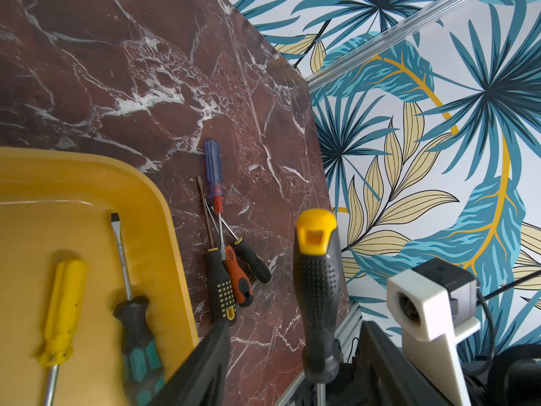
**Question:** A stop to keep the long screwdriver @ [142, 364] from being shoved away by the gripper should go on which side of the long screwdriver @ [142, 364], right or left, in the camera's view?
**Answer:** left

**Question:** Suppose the picture is rotated 270 degrees clockwise. Is the long screwdriver @ [142, 364] then in the bottom or top half?
**Answer:** bottom

**Question:** If the yellow-capped screwdriver @ [63, 313] were pushed a little toward the left edge of the frame, would it get farther from the centre?
**Answer:** yes

